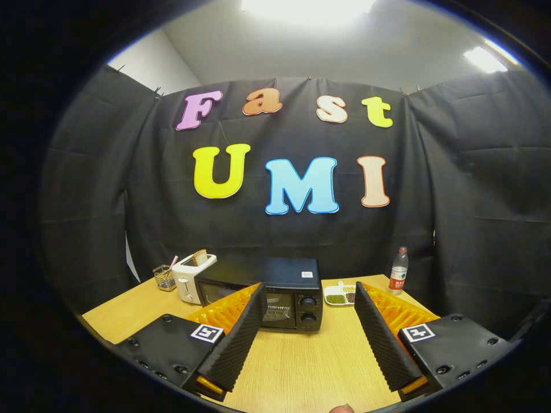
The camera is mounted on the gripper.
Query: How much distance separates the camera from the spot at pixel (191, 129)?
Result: ~0.981 m
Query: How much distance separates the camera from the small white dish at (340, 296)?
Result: ~0.554 m
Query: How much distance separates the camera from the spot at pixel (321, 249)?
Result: ~0.885 m
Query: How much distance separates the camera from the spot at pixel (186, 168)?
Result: ~0.968 m
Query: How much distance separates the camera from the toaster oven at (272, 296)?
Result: ~0.398 m
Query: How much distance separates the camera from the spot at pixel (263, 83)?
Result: ~0.965 m
